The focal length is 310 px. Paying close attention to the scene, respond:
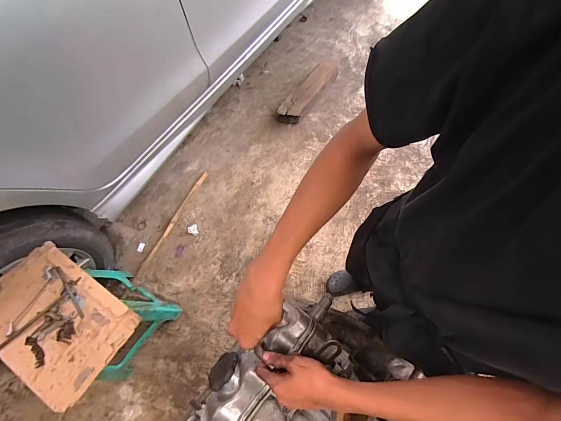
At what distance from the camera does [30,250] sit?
0.995 m

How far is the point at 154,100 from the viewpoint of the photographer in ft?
3.603

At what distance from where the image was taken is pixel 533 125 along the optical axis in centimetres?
19.8

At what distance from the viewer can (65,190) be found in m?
0.973

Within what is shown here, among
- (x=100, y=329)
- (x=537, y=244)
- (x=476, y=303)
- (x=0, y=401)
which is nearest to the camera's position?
(x=537, y=244)

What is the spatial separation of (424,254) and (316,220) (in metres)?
0.141

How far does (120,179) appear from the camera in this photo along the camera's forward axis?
1116mm

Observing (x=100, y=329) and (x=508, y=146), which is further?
(x=100, y=329)

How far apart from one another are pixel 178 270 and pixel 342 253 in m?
0.738

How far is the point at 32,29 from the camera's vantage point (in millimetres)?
747

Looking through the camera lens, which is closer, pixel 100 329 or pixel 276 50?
pixel 100 329

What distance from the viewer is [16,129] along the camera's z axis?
2.680ft

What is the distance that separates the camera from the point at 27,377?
2.902 ft

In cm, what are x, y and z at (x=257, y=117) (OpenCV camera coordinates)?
(-12.1, -49.9, 167.2)

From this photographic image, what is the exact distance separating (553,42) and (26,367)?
122.7 centimetres

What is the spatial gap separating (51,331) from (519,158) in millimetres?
1137

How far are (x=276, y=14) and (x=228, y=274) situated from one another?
1.129 m

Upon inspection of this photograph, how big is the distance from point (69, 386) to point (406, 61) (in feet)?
3.536

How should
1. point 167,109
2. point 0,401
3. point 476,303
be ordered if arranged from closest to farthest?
point 476,303 < point 167,109 < point 0,401

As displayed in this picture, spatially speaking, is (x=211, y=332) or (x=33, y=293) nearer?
(x=33, y=293)

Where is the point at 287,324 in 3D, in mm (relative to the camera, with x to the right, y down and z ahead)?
(13, 202, 554)

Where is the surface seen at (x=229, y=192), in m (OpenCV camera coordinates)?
(-0.243, -0.089, 1.544)

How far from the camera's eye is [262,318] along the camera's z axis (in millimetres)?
399
